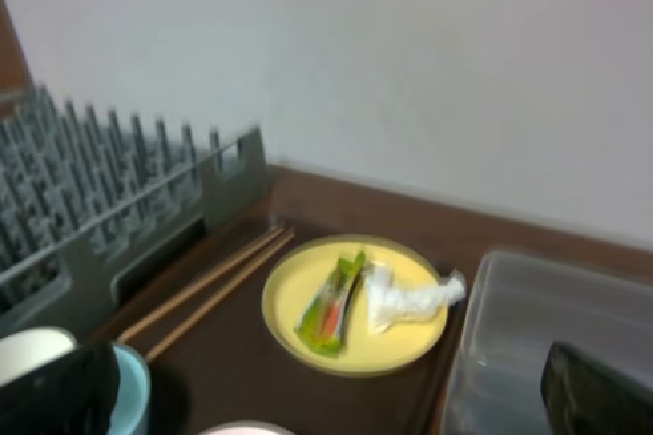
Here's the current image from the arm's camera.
* **the chopstick @ [158, 349] side-to-side offset from the gripper axis:** Left by 156 millimetres.
* **the white bowl @ [31, 347] left-right offset from the gripper axis:** Left by 209 millimetres.
* **tool-frame planar fingertip move to the blue bowl @ [129, 419]:** Left by 143 millimetres / down by 191 millimetres.
* **left or right from the gripper to the brown tray @ [226, 375]:** Left.
